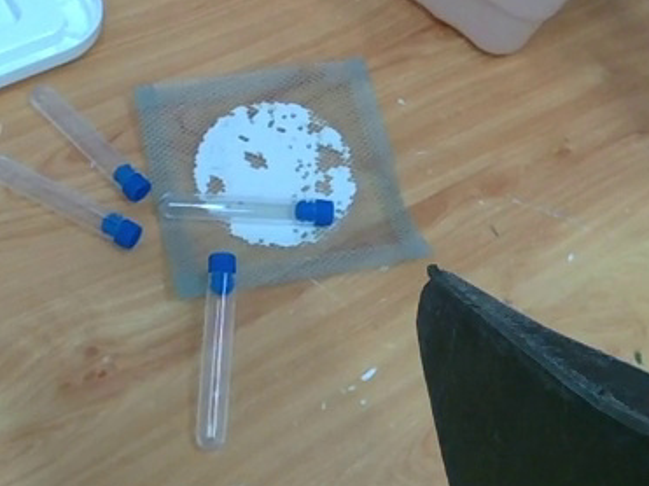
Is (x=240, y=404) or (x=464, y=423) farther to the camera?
(x=240, y=404)

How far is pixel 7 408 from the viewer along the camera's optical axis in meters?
0.309

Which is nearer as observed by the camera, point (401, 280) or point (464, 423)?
point (464, 423)

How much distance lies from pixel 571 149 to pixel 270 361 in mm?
213

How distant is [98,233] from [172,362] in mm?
73

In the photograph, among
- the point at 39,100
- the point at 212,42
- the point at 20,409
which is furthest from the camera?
the point at 212,42

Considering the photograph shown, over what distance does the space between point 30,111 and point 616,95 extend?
33.5 cm

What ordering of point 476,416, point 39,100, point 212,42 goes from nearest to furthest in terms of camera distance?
point 476,416 < point 39,100 < point 212,42

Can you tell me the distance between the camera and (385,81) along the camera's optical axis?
1.426 feet

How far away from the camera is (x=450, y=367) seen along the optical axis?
0.135 m

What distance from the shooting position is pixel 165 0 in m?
0.427

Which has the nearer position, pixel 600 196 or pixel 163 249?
pixel 163 249

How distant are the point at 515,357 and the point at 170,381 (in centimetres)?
24.4

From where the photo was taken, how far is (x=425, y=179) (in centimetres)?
41.0

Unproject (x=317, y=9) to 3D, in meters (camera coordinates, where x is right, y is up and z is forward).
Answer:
(-0.005, 0.140, 0.449)

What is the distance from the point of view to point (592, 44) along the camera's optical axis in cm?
48.1

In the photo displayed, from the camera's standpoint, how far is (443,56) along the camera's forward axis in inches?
17.80

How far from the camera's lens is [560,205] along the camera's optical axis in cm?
42.0

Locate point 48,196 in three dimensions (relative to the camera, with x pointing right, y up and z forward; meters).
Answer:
(-0.132, 0.022, 0.347)

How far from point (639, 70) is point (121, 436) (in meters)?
0.369

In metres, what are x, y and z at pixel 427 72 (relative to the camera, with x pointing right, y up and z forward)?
(0.058, 0.099, 0.444)

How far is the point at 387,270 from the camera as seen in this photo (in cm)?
37.9

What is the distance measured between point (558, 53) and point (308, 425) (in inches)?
10.95
